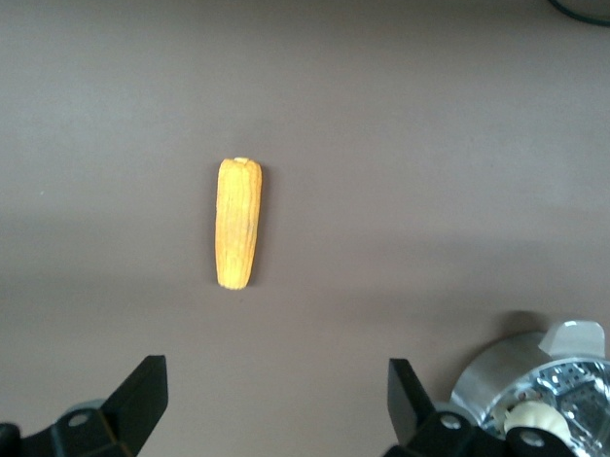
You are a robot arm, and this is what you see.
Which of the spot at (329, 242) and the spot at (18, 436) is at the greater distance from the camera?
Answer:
the spot at (329, 242)
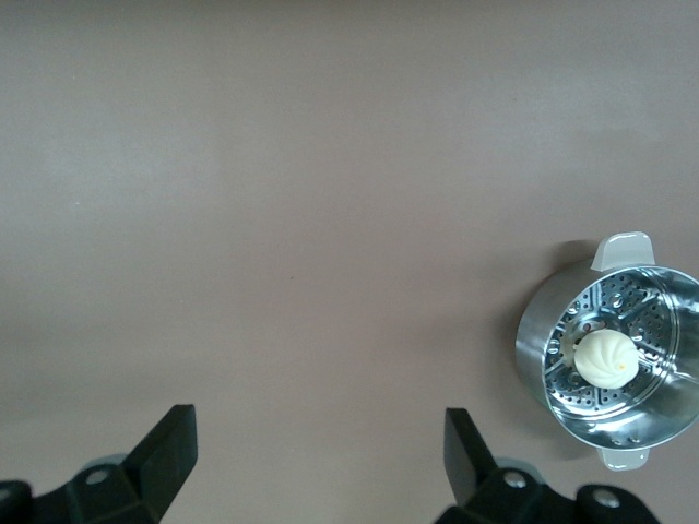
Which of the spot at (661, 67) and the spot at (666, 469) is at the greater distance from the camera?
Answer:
the spot at (666, 469)
